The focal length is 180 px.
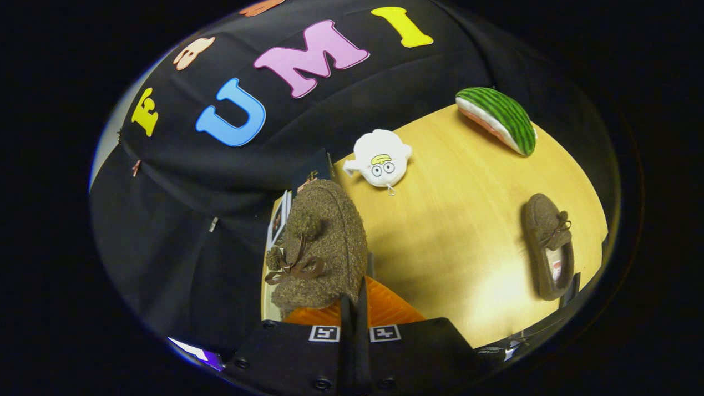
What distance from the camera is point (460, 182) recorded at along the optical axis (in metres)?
0.387

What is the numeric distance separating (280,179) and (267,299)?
2.295ft

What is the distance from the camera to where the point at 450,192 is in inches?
15.50

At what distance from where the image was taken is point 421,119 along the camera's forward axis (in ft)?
1.975

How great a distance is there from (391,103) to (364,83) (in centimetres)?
15.1

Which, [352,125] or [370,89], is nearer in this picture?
[370,89]

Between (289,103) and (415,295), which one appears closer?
(415,295)

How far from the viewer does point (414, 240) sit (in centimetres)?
38.7

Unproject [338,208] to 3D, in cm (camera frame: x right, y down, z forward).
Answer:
(-1.1, 1.0, 15.1)

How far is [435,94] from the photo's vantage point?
60.8 centimetres

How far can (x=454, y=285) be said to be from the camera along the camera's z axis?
274 millimetres

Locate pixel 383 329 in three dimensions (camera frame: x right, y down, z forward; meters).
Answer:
(0.014, 0.070, 0.062)

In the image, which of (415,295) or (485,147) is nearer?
(415,295)

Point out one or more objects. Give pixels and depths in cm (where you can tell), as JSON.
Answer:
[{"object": "watermelon cushion", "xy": [499, 120]}, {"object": "plush toy", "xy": [380, 158], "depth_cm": 46.0}, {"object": "smooth wooden counter", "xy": [468, 219], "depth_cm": 33.0}]

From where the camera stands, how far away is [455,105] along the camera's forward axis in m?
0.535

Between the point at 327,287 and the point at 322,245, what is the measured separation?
3.8 centimetres

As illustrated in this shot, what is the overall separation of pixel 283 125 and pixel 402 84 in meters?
0.530

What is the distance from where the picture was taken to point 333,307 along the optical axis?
0.317ft
